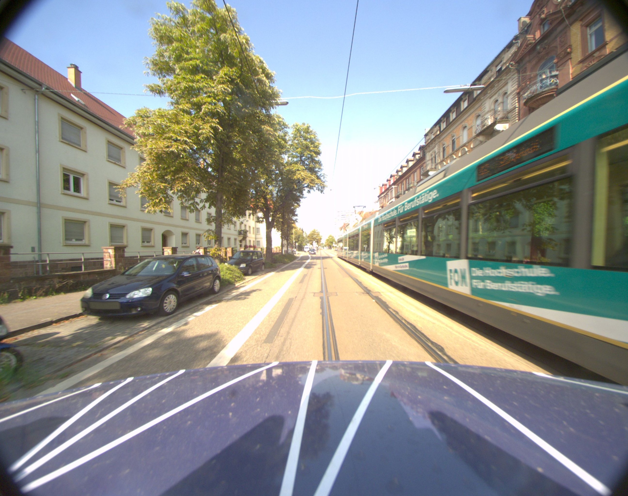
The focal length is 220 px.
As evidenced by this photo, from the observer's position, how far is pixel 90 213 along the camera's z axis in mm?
14214

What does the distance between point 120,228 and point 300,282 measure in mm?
15398

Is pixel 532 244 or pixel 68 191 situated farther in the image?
pixel 68 191

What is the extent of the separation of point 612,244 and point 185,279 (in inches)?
338

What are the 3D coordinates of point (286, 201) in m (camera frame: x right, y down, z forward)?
(-2.77, -4.84, 21.66)

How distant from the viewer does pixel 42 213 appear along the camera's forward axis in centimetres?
1181

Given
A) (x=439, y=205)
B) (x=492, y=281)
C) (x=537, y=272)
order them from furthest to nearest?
(x=439, y=205)
(x=492, y=281)
(x=537, y=272)

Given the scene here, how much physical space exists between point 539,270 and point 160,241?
24.7 m

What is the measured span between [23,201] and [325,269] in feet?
54.6

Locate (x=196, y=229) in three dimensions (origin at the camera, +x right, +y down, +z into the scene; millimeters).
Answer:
(-14215, -2502, 26311)

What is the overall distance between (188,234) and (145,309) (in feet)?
74.3

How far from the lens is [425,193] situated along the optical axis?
585 cm

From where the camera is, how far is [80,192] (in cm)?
1384

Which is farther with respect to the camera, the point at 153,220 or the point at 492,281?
the point at 153,220

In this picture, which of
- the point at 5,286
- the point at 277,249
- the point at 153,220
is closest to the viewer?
the point at 5,286

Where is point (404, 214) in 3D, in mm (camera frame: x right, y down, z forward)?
(2742, -1085, 6741)

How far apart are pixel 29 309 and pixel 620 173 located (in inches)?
458

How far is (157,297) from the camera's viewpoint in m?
5.22

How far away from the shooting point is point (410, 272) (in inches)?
246

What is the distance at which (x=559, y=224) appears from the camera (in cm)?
460

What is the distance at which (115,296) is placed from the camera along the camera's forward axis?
485 cm

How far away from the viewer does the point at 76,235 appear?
44.5ft

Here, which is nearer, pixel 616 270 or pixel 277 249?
pixel 616 270
